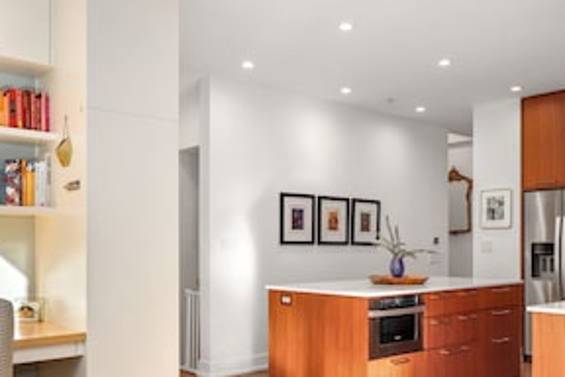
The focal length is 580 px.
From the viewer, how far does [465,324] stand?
4.38 m

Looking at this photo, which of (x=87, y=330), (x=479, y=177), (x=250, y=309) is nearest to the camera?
(x=87, y=330)

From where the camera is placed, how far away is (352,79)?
5.51m

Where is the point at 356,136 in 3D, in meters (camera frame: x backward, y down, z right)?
(-6.51, -0.53, 0.79)

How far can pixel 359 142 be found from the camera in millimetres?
6539

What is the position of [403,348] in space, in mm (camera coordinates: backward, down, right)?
(-3882, 1099, 819)

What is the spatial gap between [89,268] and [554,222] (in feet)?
15.1

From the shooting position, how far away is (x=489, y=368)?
4.55 m

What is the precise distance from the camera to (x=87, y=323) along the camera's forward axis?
9.25ft

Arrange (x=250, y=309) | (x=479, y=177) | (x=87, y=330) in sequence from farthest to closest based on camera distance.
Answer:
(x=479, y=177) > (x=250, y=309) > (x=87, y=330)

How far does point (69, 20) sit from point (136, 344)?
5.66 feet

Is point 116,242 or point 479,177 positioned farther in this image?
point 479,177

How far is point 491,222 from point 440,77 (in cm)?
179

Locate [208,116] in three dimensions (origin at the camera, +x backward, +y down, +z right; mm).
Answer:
(-5304, -608, -660)

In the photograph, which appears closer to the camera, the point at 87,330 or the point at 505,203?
the point at 87,330

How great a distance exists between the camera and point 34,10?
3238 mm

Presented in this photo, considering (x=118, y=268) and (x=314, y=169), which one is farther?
(x=314, y=169)

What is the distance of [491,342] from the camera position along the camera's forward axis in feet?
15.1

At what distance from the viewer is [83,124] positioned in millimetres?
2947

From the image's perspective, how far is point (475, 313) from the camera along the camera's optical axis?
4.48 m

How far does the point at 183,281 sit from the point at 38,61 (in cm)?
312

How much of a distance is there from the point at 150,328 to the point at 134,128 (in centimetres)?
106

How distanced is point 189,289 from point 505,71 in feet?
11.5
